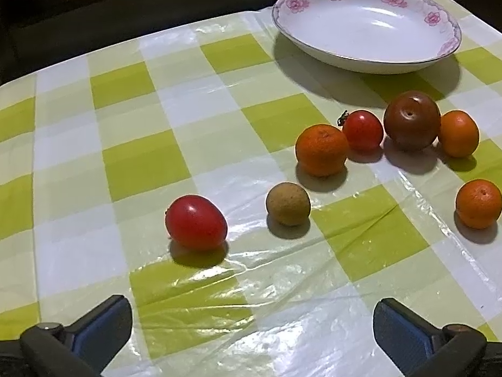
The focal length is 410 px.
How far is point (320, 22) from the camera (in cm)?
38.9
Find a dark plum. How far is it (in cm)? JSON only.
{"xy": [412, 119], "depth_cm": 24.9}
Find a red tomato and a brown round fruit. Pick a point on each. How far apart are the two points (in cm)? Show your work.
Red tomato: pixel (195, 223), depth ≈ 21.5 cm
Brown round fruit: pixel (288, 203), depth ≈ 22.9 cm
Gap across the image ≈ 5.2 cm
Depth gap = 22.9 - 21.5 = 1.4 cm
Straight-line distance = √(gap across the image² + depth gap²) = √(5.2² + 1.4²) = 5.4 cm
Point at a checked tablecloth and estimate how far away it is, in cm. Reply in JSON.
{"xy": [164, 162], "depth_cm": 27.9}
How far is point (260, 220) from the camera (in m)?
0.243
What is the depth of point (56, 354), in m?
0.078
